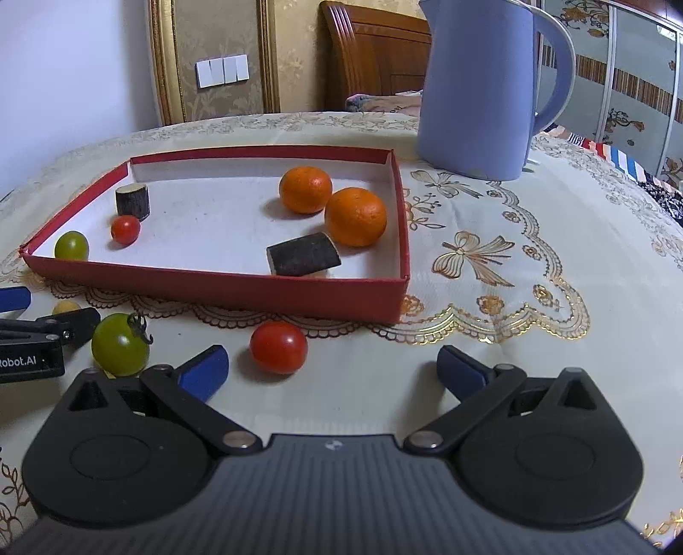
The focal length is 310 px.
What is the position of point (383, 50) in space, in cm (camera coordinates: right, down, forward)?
(21.1, -91.1, 108.1)

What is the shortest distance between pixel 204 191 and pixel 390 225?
19.1cm

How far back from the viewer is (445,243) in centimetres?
23.0

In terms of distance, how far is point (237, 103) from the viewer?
3.002 ft

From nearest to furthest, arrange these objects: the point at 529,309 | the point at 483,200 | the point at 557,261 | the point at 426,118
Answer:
the point at 529,309 → the point at 557,261 → the point at 483,200 → the point at 426,118

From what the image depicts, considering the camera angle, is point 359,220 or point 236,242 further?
point 236,242

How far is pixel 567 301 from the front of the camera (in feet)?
0.579

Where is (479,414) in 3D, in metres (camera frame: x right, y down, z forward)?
(0.034, 0.034, 0.064)

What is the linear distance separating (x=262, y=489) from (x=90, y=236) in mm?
316

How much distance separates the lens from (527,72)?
26.0 cm

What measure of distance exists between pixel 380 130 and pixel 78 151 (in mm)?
736

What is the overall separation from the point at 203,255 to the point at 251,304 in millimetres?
76

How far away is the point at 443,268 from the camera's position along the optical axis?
20.8cm

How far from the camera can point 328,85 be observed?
109.5 centimetres

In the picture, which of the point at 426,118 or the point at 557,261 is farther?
the point at 426,118

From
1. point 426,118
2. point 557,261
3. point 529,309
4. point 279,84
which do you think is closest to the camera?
point 529,309

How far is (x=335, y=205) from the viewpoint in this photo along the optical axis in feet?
0.695

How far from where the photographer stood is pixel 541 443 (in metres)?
0.047

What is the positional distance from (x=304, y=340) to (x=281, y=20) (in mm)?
1172

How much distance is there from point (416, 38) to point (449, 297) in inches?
59.31

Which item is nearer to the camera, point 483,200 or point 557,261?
point 557,261

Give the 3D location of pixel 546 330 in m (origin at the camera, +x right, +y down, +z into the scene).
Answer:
(0.129, 0.037, 0.159)

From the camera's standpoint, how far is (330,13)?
898 mm
